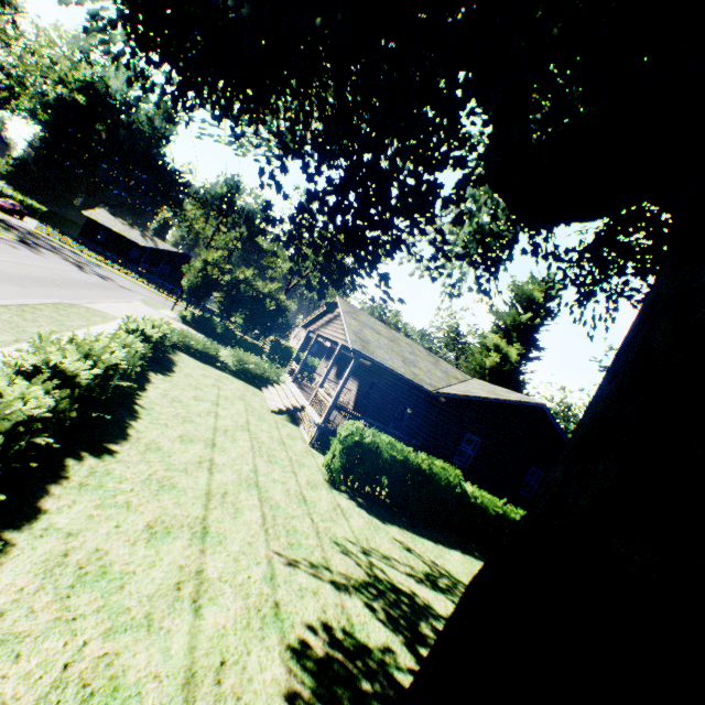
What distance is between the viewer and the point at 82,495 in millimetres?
5762

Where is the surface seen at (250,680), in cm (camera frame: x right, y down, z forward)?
(-124, 400, 430)

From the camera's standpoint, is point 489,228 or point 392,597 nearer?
point 392,597

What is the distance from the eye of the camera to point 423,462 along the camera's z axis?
42.5ft

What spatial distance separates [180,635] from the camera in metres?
4.39

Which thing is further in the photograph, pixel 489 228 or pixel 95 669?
pixel 489 228

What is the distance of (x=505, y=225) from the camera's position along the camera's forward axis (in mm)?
12000

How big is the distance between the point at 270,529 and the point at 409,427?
1138 cm

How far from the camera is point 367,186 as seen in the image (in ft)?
15.6

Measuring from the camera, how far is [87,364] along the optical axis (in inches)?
292

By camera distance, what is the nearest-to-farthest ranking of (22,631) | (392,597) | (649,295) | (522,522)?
(522,522) < (649,295) < (22,631) < (392,597)

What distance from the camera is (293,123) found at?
550 centimetres

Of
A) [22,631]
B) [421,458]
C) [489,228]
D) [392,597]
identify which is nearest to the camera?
[22,631]

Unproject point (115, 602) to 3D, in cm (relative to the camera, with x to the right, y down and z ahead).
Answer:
(-294, 309, 437)

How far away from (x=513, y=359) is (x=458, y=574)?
79.9 ft

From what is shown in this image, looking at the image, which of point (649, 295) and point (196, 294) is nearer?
point (649, 295)

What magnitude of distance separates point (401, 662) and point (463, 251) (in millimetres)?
10241

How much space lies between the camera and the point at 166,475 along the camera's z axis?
24.7 feet

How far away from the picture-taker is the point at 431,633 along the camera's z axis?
6977 mm

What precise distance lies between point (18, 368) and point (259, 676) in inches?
275

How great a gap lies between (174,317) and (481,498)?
89.9ft

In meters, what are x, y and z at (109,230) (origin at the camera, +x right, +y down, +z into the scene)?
(-38.29, -19.19, 55.56)

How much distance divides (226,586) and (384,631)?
303cm
